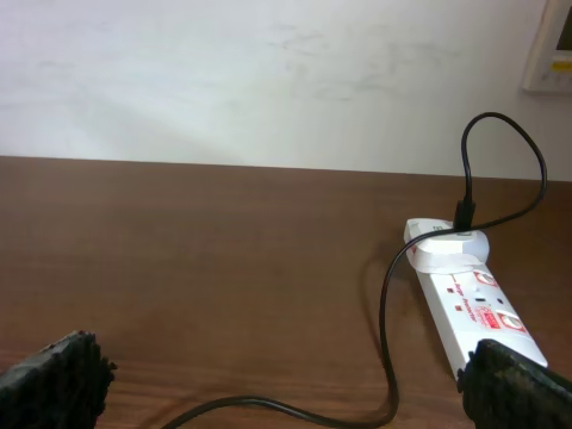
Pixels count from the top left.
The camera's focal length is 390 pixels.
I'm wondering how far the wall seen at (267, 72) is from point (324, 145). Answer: about 5.6 inches
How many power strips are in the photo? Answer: There is one power strip in the photo.
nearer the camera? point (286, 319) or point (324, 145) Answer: point (286, 319)
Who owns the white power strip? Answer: The photo can't tell us who owns the white power strip.
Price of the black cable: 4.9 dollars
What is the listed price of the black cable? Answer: The listed price of the black cable is 4.9 dollars.
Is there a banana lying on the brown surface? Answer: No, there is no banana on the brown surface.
